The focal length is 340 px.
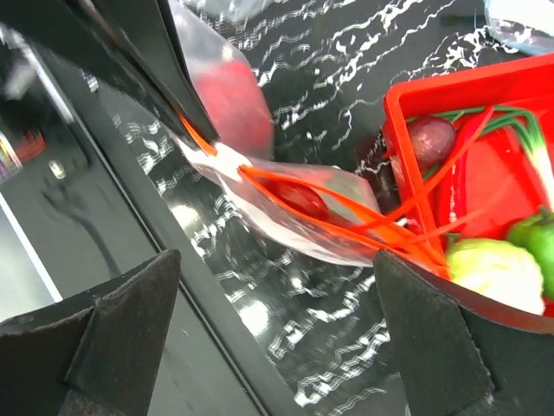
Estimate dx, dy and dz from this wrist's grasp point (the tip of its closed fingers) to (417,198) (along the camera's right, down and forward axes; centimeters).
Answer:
(13.9, -3.3, 19.0)

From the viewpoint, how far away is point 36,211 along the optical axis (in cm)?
41.0

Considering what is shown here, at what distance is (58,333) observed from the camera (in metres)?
0.067

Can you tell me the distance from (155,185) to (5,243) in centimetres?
19.2

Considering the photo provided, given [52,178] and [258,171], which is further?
[52,178]

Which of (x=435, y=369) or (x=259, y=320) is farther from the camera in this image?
(x=259, y=320)

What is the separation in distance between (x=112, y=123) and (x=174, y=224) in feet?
0.515

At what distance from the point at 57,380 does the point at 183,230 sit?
0.355m

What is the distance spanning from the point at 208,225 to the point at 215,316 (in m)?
0.108

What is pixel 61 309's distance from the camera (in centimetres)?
8.3

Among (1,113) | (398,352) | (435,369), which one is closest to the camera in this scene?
(435,369)

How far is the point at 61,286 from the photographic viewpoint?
396 mm

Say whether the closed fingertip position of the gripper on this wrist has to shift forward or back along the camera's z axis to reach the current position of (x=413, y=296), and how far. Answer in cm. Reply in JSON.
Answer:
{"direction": "back", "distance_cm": 4.4}

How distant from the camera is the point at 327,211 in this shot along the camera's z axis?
147 millimetres

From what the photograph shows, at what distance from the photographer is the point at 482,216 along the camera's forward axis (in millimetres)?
413

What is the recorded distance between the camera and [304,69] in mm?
446

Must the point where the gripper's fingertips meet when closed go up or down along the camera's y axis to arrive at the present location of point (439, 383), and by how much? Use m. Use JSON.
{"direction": "down", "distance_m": 0.026}

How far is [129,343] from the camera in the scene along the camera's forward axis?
3.86 inches

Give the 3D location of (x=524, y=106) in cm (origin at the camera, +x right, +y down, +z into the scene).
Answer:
(31.7, -13.7, 43.5)

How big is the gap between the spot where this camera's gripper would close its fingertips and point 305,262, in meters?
0.262

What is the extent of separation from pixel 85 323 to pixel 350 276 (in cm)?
35.5

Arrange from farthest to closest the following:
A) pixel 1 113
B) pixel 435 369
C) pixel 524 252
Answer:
pixel 1 113 → pixel 524 252 → pixel 435 369

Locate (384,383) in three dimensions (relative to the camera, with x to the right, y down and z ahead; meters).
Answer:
(0.119, 0.196, 0.385)

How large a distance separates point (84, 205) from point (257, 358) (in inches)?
10.96

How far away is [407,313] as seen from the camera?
4.34 inches

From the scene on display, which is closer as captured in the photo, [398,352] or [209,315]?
[398,352]

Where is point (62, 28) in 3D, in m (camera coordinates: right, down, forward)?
(-0.062, -0.053, 0.096)
